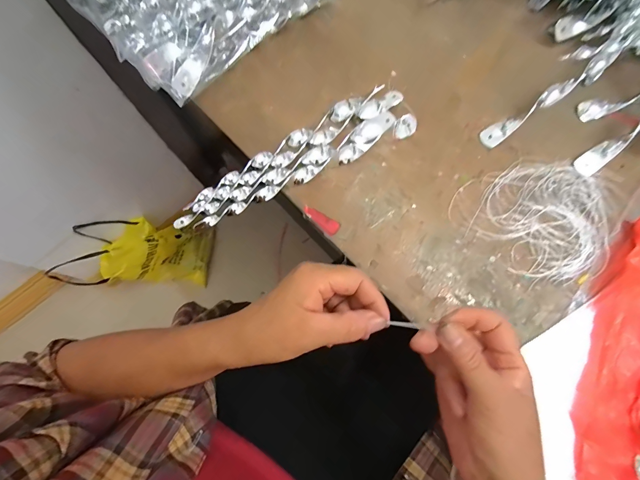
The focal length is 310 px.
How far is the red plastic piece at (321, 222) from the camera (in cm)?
36.8
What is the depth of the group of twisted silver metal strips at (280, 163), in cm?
38.2
